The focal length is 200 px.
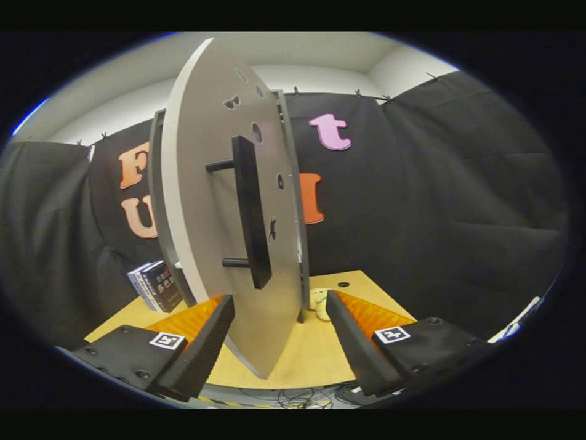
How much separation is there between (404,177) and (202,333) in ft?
3.679

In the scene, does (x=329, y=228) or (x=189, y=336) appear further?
(x=329, y=228)

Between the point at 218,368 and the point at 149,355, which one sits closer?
the point at 149,355

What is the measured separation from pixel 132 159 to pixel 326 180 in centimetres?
106.1

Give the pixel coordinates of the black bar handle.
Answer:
(252, 211)

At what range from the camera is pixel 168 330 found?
0.078m

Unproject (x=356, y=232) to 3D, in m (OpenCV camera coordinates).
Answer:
(0.320, 0.066, 0.975)

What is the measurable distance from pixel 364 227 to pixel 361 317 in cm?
92.4

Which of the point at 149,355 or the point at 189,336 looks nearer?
the point at 149,355

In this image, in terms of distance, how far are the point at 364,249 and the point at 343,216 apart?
0.231m

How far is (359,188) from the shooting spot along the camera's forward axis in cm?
94.7

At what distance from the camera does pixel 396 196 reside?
0.955 metres

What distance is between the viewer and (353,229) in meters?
0.975

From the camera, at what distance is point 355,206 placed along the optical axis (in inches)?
37.74

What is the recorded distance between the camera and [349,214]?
96.4 centimetres

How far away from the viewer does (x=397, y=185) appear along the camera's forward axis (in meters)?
0.947

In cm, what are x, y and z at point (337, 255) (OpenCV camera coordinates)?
(22.6, 20.4, 99.6)

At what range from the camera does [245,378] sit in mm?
359

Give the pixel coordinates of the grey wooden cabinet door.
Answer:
(213,203)
